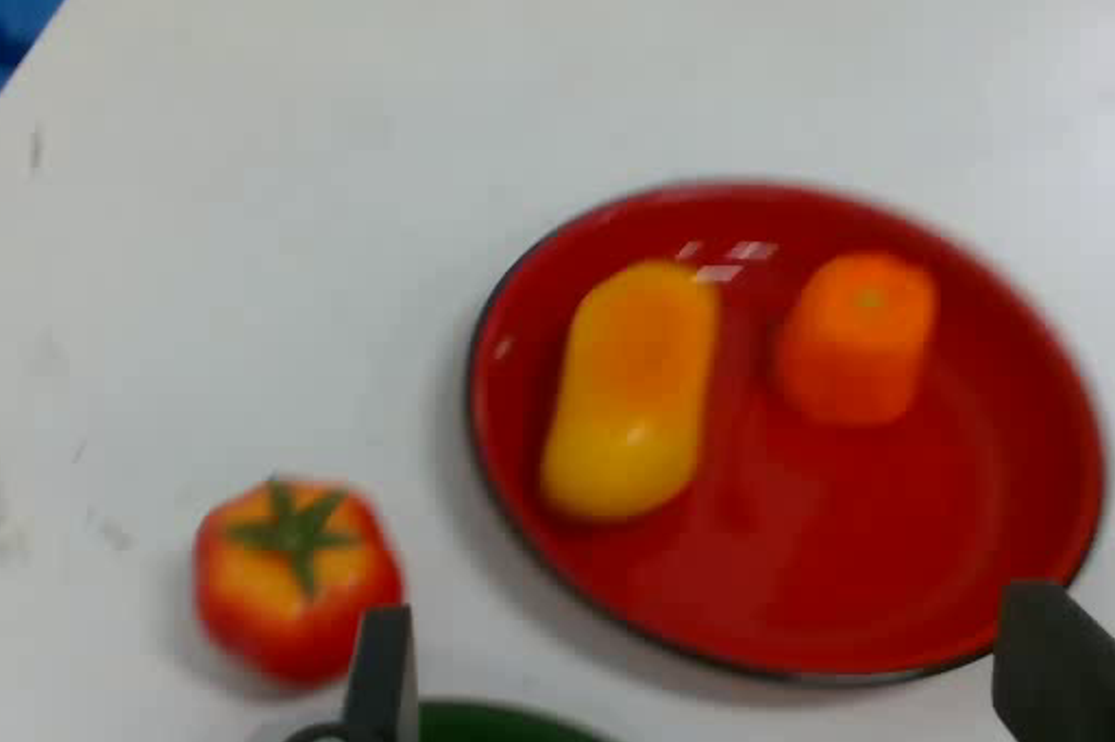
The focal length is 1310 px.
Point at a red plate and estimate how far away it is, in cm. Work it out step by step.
Position in the image: (824, 551)
Edges: (468, 404), (1102, 457)
Span in the image = √((1102 - 468)² + (457 - 404)²) = 636 px
Physical span ≈ 24.4 cm
Distance from the camera = focal length · physical span / span in the image = 1310 · 24.4 / 636 = 50.3 cm
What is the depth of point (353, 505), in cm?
43.1
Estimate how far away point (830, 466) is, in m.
0.535
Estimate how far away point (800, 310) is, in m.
0.545
